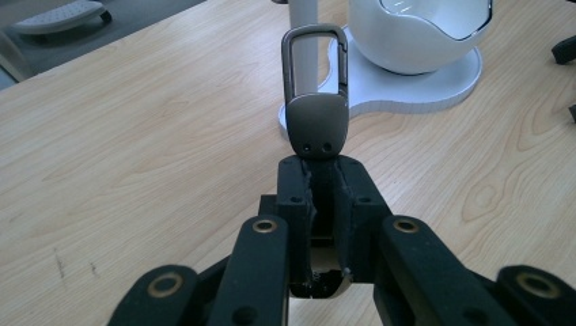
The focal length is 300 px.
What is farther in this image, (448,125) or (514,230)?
(448,125)

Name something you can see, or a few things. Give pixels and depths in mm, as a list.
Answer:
- clip (315, 122): 107 mm

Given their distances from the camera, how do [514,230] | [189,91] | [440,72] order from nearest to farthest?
[514,230] → [440,72] → [189,91]

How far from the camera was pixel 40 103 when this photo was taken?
345 millimetres

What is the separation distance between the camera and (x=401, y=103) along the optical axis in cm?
29.2

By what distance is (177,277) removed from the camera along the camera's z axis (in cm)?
5.9

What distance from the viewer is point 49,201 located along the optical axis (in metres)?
0.265

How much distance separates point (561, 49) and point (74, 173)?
52.4 centimetres

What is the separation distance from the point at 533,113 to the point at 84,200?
43.5 centimetres

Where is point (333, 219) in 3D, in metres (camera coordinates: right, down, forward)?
(0.015, 0.019, 0.100)

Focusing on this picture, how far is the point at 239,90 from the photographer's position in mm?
335

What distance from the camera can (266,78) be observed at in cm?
34.5

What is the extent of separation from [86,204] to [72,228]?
2.3 centimetres

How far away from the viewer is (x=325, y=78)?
1.102ft

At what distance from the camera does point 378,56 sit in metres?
0.283

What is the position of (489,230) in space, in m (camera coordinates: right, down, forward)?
(0.154, 0.051, 0.224)

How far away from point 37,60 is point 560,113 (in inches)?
77.58

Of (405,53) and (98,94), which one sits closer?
(405,53)
